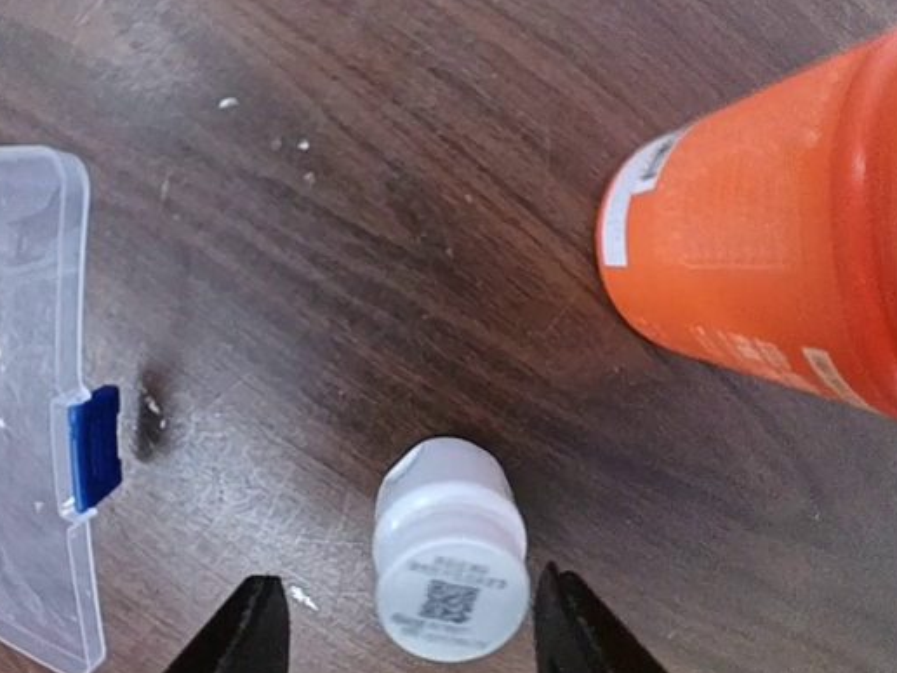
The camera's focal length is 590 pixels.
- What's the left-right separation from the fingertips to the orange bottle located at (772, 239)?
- Right 4.5 centimetres
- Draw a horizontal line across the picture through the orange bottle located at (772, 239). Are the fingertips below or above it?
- Below
